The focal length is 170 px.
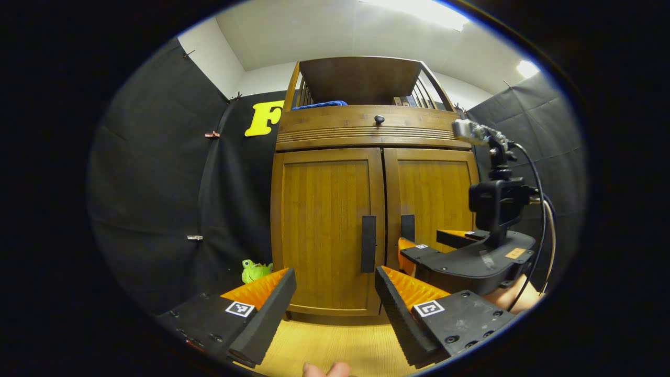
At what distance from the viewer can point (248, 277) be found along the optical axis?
0.461 metres

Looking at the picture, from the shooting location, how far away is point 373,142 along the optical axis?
1.325 ft

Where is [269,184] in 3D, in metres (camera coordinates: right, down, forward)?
(-0.360, -0.039, 0.880)

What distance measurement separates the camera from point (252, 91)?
3.488ft

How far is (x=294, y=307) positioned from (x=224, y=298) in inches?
17.44

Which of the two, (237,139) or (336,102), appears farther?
(237,139)

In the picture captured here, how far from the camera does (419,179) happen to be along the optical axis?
375 millimetres

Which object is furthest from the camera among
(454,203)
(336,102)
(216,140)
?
(216,140)

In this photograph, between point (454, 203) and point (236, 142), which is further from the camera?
point (236, 142)

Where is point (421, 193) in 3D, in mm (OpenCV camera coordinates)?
(211, 7, 370)

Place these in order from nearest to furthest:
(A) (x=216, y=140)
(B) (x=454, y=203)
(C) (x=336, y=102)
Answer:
1. (B) (x=454, y=203)
2. (C) (x=336, y=102)
3. (A) (x=216, y=140)

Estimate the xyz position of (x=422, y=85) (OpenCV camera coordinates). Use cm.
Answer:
(41.0, -55.6, 55.2)

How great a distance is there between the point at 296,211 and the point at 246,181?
0.631m

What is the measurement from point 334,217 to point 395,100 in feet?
2.244

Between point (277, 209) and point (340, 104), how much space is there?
412 millimetres

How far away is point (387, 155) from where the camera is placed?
1.285 ft

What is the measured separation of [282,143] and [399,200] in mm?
351

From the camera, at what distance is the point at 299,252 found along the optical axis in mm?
390

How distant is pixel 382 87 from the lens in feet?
2.280

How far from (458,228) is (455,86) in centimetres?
195.9

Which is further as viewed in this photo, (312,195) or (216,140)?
(216,140)

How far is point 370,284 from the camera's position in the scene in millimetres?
357

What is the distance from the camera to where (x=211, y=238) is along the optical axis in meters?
0.759
